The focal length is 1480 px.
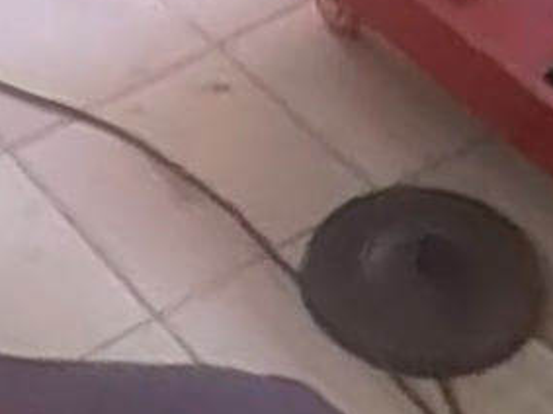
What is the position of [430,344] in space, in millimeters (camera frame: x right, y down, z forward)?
(99, 90, 989)

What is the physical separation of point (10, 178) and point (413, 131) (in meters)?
0.293

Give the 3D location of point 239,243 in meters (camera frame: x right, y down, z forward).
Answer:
(-0.026, 0.025, 1.036)

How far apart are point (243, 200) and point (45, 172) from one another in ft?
0.475

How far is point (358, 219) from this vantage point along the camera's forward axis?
3.400 ft

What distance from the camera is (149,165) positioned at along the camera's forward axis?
1080 millimetres

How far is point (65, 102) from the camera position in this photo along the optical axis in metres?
1.098

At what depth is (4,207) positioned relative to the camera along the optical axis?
1.062 m

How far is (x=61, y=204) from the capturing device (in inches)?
41.67

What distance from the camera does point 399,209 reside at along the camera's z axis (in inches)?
40.72

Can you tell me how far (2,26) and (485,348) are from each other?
449 mm

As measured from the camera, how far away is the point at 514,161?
41.16 inches

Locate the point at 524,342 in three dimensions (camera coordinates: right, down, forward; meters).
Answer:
(0.154, 0.086, 0.963)

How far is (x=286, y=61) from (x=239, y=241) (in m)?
0.177

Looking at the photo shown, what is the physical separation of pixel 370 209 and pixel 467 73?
116 millimetres

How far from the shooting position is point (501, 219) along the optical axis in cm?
106.4

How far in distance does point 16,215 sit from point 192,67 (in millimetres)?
193

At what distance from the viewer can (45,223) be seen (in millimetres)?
1054
